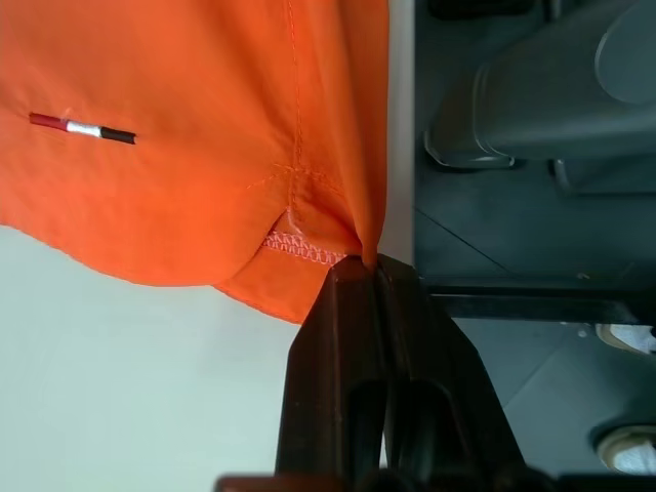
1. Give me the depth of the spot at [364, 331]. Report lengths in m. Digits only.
0.069
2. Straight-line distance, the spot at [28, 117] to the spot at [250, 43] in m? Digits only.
0.102
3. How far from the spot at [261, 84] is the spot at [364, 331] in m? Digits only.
0.070
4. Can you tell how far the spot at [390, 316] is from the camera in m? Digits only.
0.072
